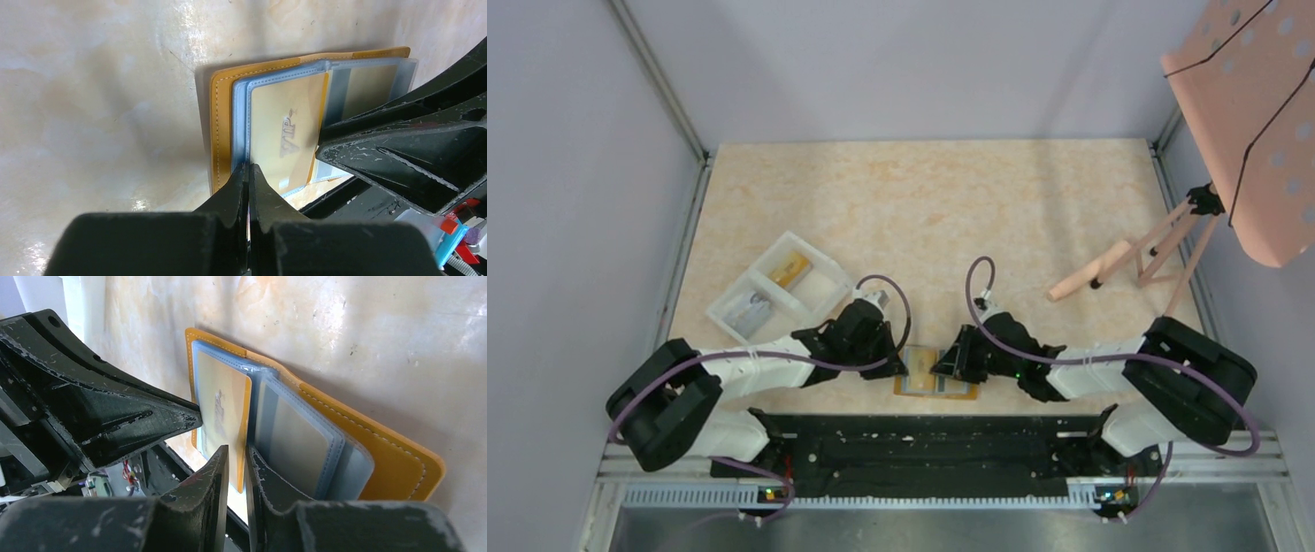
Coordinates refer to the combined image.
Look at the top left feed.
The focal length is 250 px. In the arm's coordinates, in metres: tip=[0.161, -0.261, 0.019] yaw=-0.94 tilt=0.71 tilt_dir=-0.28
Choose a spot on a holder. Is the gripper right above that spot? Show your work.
Holder: at (221, 127)
Going straight down, the gripper lands at: (240, 164)
Error right in the picture ~ -0.016 m
Error up in the picture ~ 0.031 m
Picture right, in the arm's axes = (cos(yaw), sin(yaw)) = (cos(-0.94), sin(-0.94)) = (0.590, -0.808)
Picture up, in the arm's axes = (-sin(yaw), cos(yaw)) = (0.808, 0.590)
Move = error right * picture right + error up * picture up = -0.016 * (0.590, -0.808) + 0.031 * (0.808, 0.590) = (0.016, 0.031) m
Target = tip + move = (0.161, -0.261) + (0.016, 0.031) = (0.177, -0.230) m
Length of the move = sqrt(0.016**2 + 0.031**2) = 0.035 m
Lined up (within 0.02 m)? 0.035 >= 0.02, so no
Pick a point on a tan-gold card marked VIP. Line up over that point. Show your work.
Tan-gold card marked VIP: at (284, 132)
Going straight down, the gripper lands at: (240, 164)
Error right in the picture ~ 0.024 m
Error up in the picture ~ 0.020 m
Picture right, in the arm's axes = (cos(yaw), sin(yaw)) = (cos(-0.94), sin(-0.94)) = (0.590, -0.808)
Picture up, in the arm's axes = (-sin(yaw), cos(yaw)) = (0.808, 0.590)
Move = error right * picture right + error up * picture up = 0.024 * (0.590, -0.808) + 0.020 * (0.808, 0.590) = (0.030, -0.008) m
Target = tip + move = (0.161, -0.261) + (0.030, -0.008) = (0.191, -0.269) m
Length of the move = sqrt(0.030**2 + (-0.008)**2) = 0.031 m
Lined up before the move (within 0.02 m)? 0.031 >= 0.02, so no
